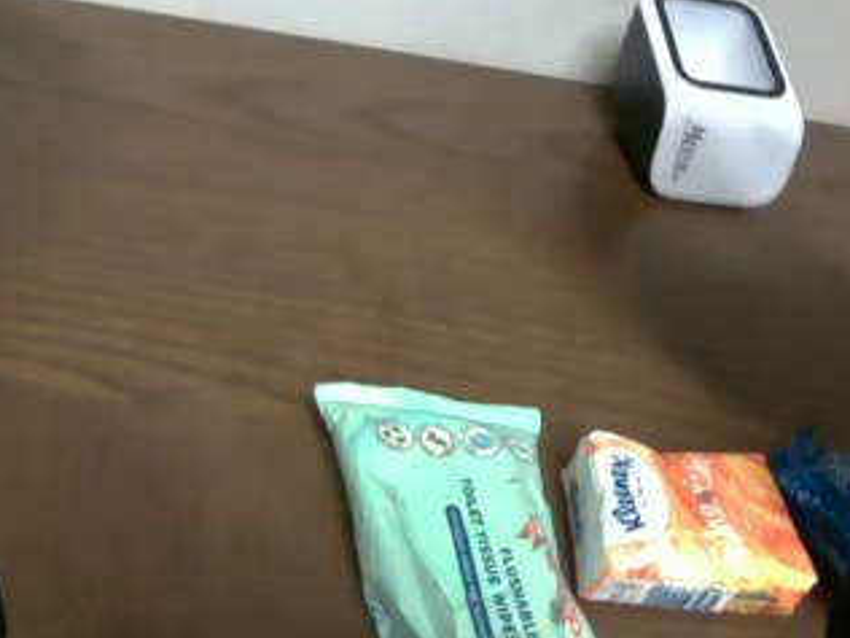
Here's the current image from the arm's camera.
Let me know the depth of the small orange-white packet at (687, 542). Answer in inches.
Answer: 10.9 inches
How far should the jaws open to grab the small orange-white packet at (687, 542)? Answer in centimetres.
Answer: 5.1 centimetres
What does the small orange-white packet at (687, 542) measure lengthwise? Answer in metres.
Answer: 0.073 metres
